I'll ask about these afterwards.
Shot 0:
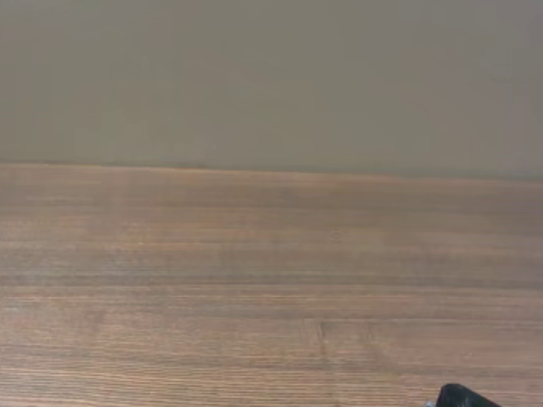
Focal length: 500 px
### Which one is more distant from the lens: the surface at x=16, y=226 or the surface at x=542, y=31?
The surface at x=542, y=31.

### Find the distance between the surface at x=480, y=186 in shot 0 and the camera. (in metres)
0.639 metres.

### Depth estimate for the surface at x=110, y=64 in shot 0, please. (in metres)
0.557 metres.

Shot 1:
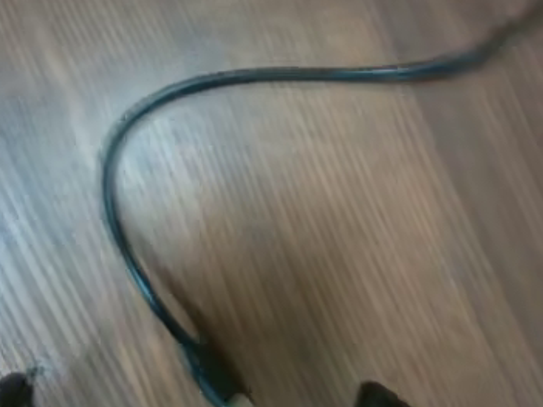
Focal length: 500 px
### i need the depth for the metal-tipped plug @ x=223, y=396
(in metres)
0.142 metres.

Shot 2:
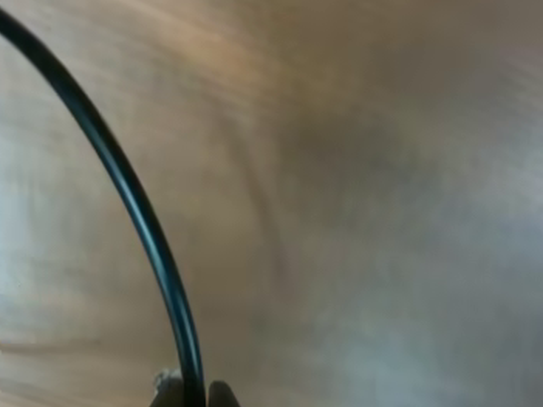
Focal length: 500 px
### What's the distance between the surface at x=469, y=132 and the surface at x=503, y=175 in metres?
0.018 metres.

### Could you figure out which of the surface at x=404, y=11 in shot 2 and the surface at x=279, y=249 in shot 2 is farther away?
The surface at x=279, y=249 in shot 2.

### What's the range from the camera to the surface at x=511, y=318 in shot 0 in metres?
0.414 metres.

